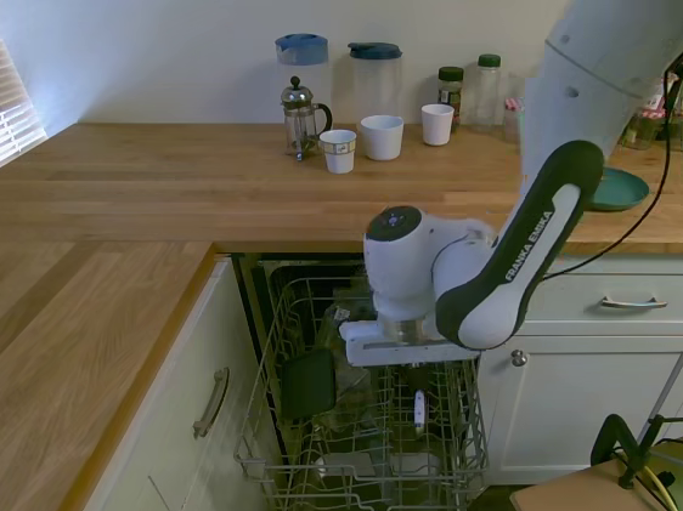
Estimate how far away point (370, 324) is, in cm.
69.3
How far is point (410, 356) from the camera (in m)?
0.714
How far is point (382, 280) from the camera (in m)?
0.588
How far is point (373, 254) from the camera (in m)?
0.572
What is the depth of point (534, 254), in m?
0.486
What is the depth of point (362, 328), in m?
0.693
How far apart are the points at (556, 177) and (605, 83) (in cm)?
9.1
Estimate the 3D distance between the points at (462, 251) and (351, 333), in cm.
21.6
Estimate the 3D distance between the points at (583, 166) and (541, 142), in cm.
4.6
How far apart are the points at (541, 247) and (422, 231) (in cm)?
14.1
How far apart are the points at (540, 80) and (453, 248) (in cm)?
20.1
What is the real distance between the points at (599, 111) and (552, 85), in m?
0.049
